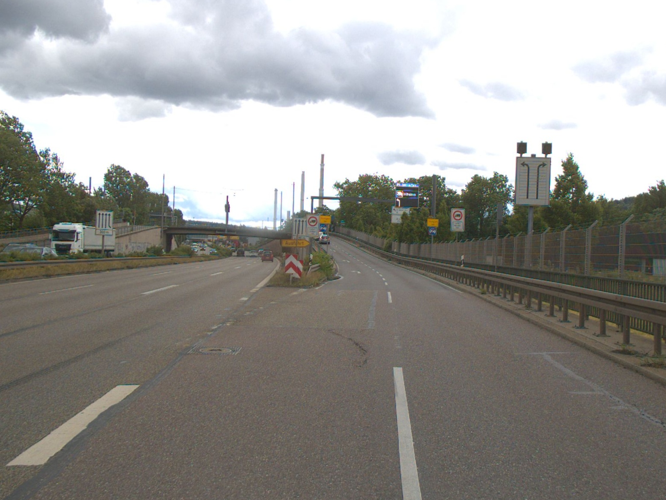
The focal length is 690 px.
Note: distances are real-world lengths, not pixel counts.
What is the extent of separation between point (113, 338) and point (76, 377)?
372 centimetres

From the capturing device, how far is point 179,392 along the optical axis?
745 cm

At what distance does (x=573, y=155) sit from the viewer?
27.3m

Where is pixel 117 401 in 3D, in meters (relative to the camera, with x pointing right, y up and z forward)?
(-2.13, -1.43, 7.01)

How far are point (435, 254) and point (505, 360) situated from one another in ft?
155

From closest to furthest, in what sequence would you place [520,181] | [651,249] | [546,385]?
[546,385] < [651,249] < [520,181]

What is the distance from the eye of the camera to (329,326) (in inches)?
557

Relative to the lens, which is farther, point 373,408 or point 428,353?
point 428,353

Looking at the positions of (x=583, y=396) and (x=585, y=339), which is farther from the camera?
(x=585, y=339)

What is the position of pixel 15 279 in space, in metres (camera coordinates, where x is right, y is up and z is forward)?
(-13.74, -1.21, 30.88)

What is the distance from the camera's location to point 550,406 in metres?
6.89

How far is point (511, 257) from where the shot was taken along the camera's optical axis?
1096 inches

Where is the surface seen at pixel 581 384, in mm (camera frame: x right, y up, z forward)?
(2954, -1524, 8142)

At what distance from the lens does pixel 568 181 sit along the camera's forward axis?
89.3 ft

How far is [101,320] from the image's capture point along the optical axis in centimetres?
1487

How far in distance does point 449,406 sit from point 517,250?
20.8m

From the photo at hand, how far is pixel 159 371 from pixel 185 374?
439 millimetres

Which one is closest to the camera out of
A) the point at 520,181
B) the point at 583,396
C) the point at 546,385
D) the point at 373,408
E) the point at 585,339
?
the point at 373,408

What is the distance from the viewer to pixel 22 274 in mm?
31801

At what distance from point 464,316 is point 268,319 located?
495 cm

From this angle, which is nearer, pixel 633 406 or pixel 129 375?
pixel 633 406

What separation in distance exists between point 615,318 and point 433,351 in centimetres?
559

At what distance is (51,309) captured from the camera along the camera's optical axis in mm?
17503
